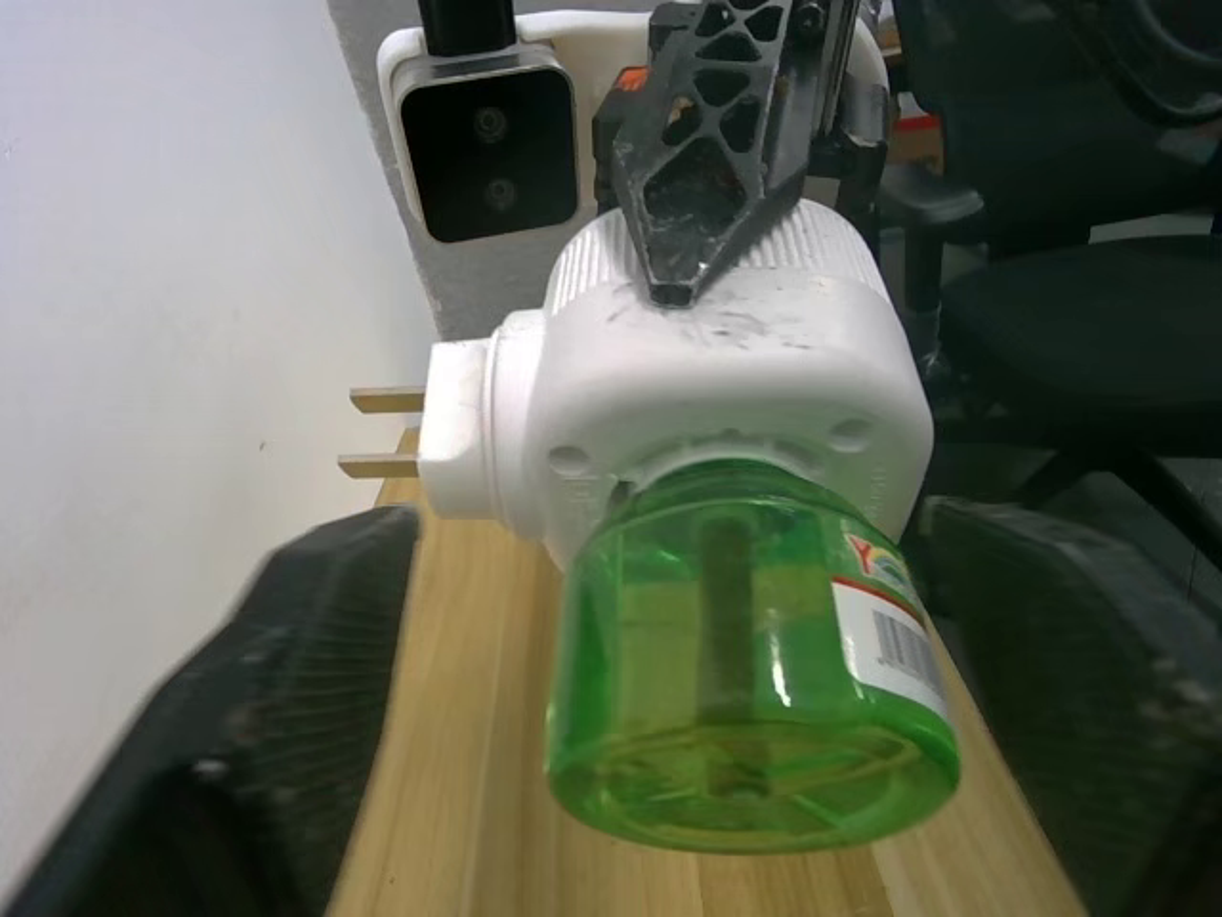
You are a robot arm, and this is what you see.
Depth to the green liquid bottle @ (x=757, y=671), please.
6.7 cm.
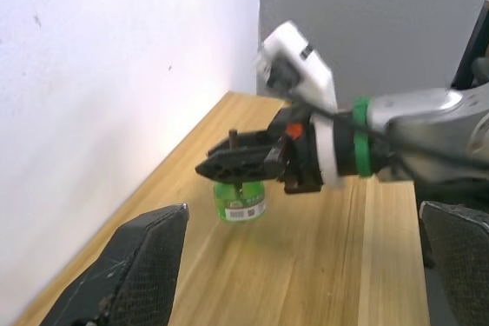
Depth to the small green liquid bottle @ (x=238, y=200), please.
27.3 cm.
